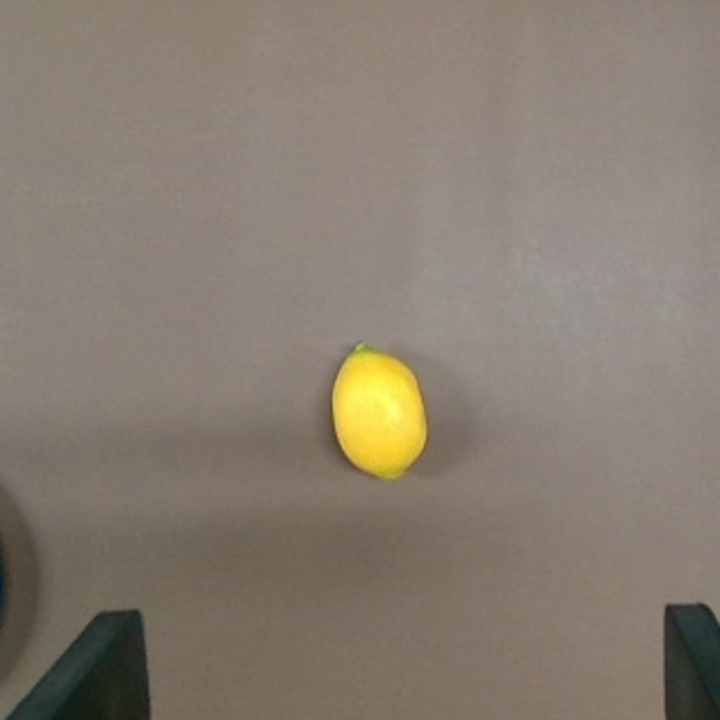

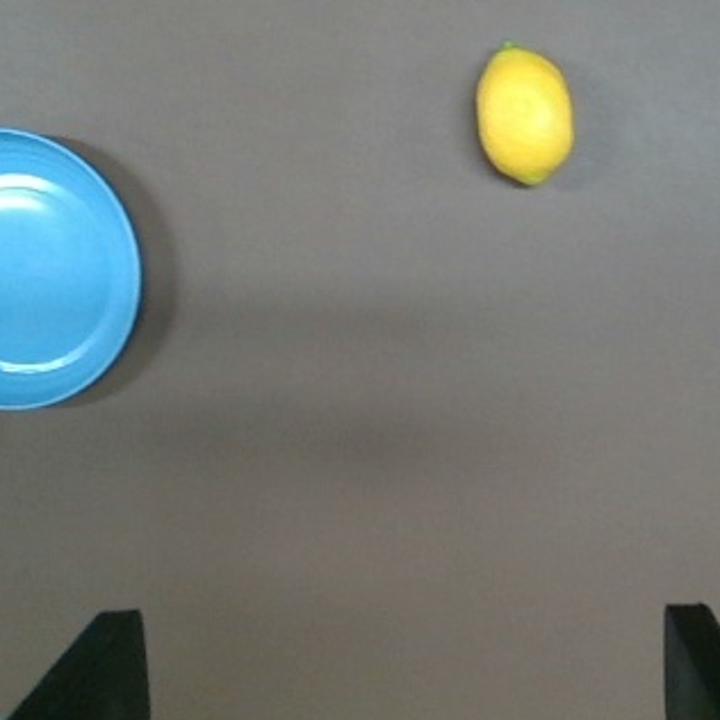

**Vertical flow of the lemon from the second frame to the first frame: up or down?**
down

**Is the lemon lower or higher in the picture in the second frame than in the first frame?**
higher

